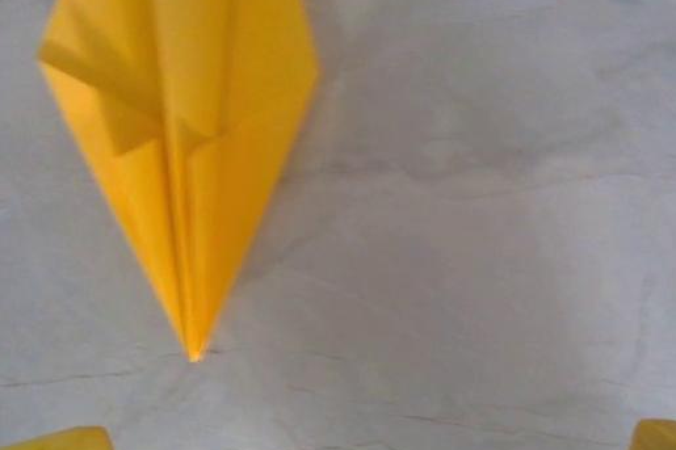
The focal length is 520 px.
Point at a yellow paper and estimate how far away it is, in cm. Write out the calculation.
Pixel: (179, 63)
Edges: (46, 77), (281, 167)
Size in the image = √((281 - 46)² + (167 - 77)²) = 252 px
Real size ≈ 9.7 cm
Distance = focal length · real size / size in the image = 520 · 9.7 / 252 = 20.0 cm
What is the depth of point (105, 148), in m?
0.207
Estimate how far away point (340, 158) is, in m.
0.225
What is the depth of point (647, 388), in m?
0.220
